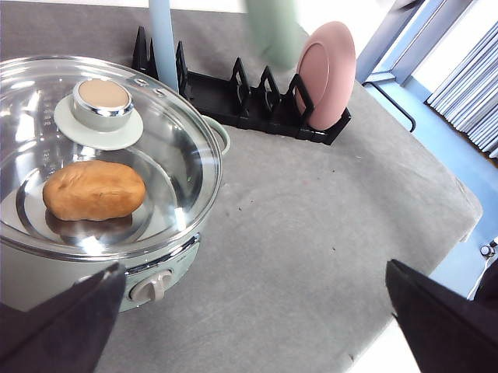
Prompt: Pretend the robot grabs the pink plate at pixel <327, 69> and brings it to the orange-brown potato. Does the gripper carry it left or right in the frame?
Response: left

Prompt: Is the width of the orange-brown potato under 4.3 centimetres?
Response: No.

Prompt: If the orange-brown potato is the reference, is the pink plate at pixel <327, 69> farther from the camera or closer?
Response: farther

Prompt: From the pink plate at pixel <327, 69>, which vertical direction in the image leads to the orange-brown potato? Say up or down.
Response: down

